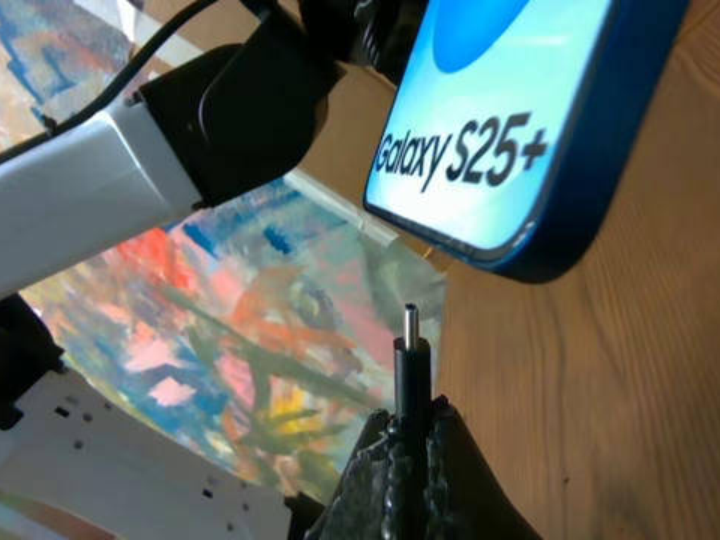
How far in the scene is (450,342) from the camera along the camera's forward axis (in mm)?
683

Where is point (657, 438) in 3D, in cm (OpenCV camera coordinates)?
(20.3, 11.5, 31.5)

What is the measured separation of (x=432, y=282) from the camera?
901mm

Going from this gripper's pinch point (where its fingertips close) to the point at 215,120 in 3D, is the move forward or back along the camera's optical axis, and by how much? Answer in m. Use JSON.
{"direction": "forward", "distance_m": 0.105}

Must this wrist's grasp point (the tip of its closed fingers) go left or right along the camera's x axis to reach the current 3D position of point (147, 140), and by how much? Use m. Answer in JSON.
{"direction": "left", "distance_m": 0.094}

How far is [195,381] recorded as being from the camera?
1239 millimetres

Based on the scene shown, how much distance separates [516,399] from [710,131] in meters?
0.319

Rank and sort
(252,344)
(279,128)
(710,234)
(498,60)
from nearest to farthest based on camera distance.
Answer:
(498,60)
(279,128)
(710,234)
(252,344)

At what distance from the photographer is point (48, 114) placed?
874 millimetres

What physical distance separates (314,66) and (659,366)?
32.2 cm

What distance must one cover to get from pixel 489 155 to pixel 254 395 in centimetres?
124.2

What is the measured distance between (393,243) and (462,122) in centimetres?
79.7

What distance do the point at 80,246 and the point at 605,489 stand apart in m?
0.358

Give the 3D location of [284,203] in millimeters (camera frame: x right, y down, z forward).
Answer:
(-131, -118, 870)

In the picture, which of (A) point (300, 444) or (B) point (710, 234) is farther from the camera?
(A) point (300, 444)

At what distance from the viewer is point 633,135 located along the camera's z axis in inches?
1.83

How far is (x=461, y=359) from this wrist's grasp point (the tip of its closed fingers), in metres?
0.556

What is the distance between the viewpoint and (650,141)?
0.511 meters

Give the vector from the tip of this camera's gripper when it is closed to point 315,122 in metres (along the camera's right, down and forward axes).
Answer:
(-0.026, -0.097, 0.114)

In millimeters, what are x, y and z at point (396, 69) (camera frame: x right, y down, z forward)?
(14, -76, 184)

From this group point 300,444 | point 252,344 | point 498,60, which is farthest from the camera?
point 300,444

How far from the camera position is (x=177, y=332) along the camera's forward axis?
114.3 cm

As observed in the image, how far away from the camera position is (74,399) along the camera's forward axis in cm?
32.7

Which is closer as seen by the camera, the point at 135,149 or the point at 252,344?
the point at 135,149

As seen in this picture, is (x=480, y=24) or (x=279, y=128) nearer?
(x=480, y=24)

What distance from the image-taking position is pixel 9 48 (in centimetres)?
82.0

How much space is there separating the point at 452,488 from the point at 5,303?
0.339 m
